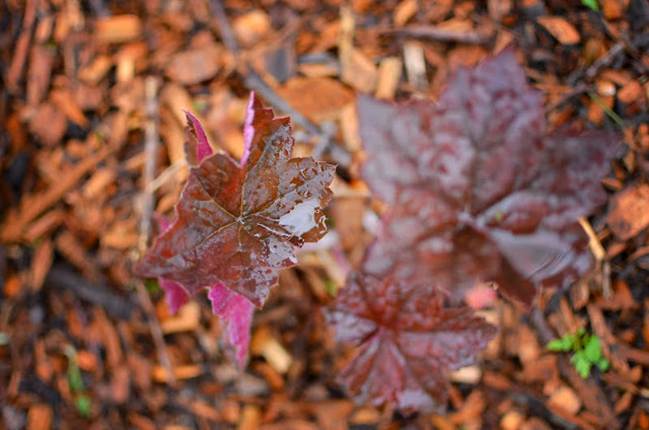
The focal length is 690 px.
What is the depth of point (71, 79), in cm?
34.8
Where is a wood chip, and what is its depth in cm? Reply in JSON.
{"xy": [194, 65], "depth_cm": 33.3}
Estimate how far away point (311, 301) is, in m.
0.321
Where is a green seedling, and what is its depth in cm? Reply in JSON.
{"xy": [77, 383], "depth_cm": 34.5}
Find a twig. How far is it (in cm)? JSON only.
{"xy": [148, 222], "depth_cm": 31.2}
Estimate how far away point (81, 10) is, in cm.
34.8
